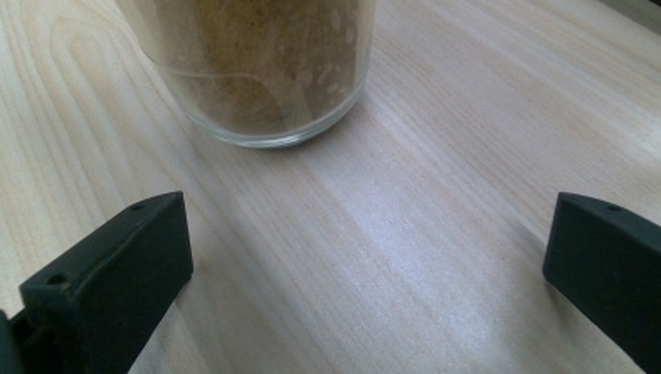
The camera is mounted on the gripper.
Comparing the surface at <406, 179> and the surface at <317, 51>, the smaller distance from the camera belongs to the surface at <317, 51>.
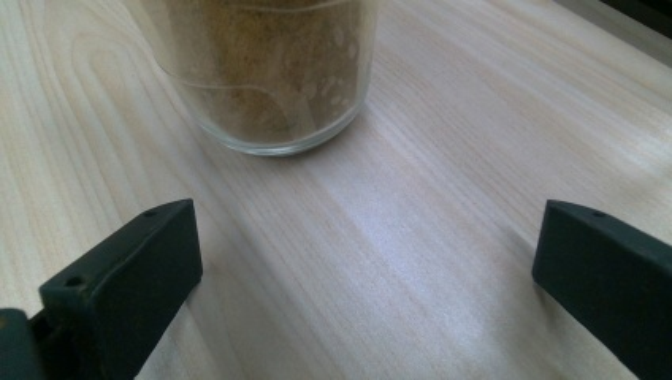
Comparing the surface at <649, 103> and the surface at <286, 349>, the smaller distance from the camera belongs to the surface at <286, 349>.
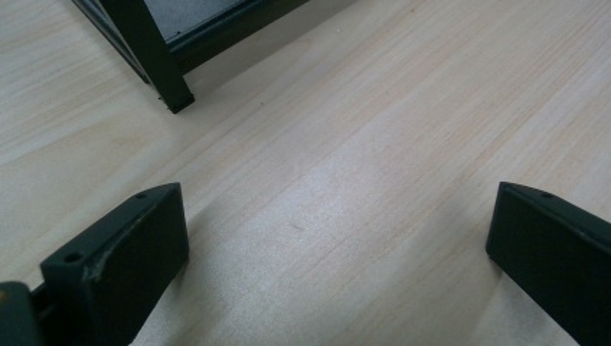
Comparing the surface at <247, 163> and the surface at <535, 209>, the smaller distance from the camera belongs to the surface at <535, 209>.
